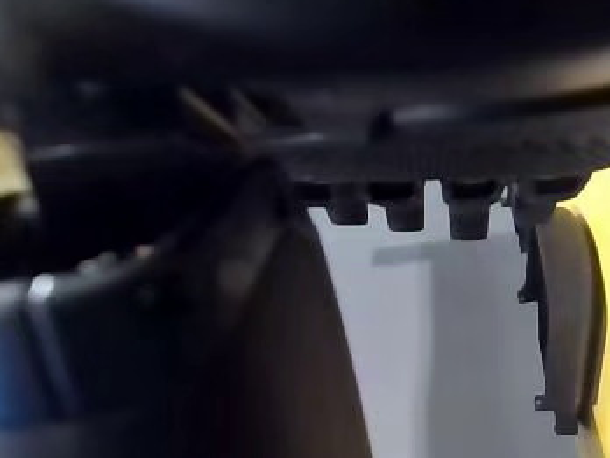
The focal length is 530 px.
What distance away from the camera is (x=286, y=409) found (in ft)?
0.210

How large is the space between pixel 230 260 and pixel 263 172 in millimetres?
13

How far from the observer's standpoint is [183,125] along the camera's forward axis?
0.063 meters

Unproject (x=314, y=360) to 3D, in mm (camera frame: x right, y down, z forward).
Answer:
(1, 17, 70)

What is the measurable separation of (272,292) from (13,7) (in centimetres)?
3.9

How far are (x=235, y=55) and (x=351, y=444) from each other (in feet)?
0.182

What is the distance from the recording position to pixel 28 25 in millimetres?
60

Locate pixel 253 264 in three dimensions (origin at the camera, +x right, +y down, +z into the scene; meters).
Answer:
(-0.006, 0.004, 0.062)

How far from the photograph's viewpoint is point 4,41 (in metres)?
0.062

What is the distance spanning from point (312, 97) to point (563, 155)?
0.036 metres

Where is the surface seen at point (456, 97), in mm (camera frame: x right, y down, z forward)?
(17, -14, 57)

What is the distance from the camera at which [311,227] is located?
0.257 ft

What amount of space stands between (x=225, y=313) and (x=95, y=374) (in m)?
0.013

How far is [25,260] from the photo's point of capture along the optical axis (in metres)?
0.066

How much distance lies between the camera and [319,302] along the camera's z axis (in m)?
0.075

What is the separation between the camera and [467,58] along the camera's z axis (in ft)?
0.174

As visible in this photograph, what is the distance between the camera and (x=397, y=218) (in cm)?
14.3
